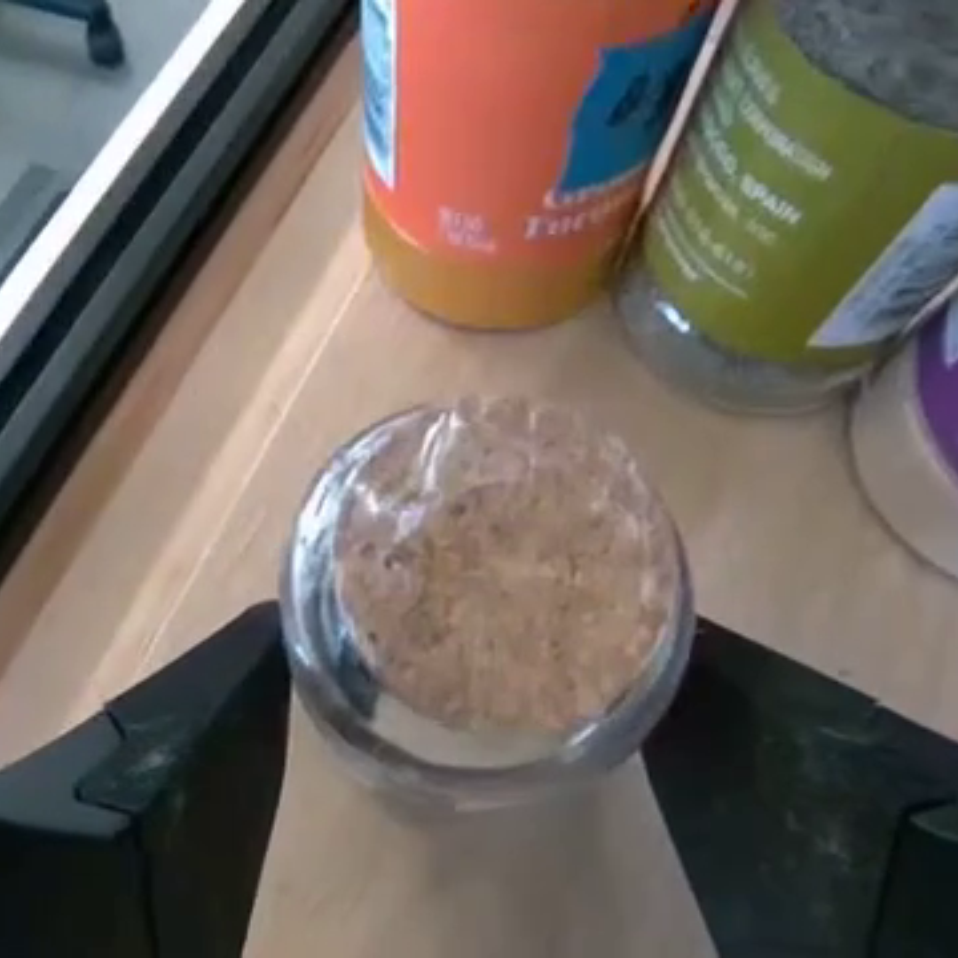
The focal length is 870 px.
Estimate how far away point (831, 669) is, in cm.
13.0
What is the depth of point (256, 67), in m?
0.21
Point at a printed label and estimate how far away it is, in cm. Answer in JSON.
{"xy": [834, 203], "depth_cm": 10.4}
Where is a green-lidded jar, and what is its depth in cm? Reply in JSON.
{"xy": [892, 118], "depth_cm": 9.2}
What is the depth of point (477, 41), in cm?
10.1
